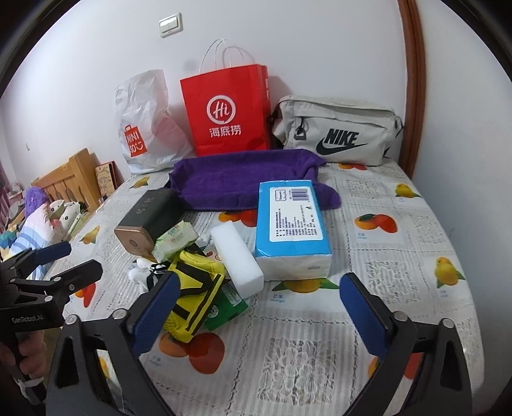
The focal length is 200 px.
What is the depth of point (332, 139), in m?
0.454
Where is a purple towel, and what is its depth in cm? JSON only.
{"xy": [243, 179], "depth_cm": 45.8}
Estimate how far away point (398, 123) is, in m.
0.486
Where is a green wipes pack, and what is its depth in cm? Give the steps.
Pixel: (176, 238)
Opposite edges: (166, 231), (179, 251)
Size in the image = sqrt((179 - 166)**2 + (251 - 231)**2) = 24 px
Real size ~ 2.8 cm
Distance from the camera = focal length * real size / size in the image = 200 * 2.8 / 24 = 23.3 cm
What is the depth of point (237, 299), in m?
0.217
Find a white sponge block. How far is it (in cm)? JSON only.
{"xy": [238, 259], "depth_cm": 19.9}
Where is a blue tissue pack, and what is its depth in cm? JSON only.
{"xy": [293, 227], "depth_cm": 24.2}
